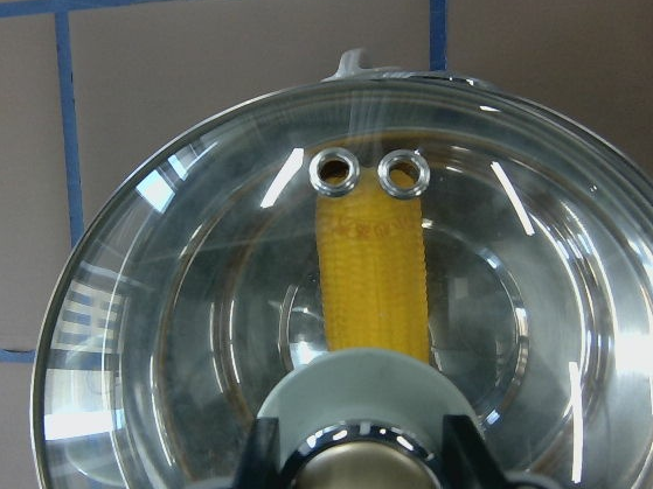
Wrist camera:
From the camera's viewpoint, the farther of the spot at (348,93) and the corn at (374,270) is the corn at (374,270).
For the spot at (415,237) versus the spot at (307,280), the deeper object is the spot at (307,280).
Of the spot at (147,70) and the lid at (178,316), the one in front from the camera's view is the lid at (178,316).
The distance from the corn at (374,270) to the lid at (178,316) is 3.6 inches.
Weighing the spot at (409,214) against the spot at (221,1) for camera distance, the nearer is the spot at (409,214).
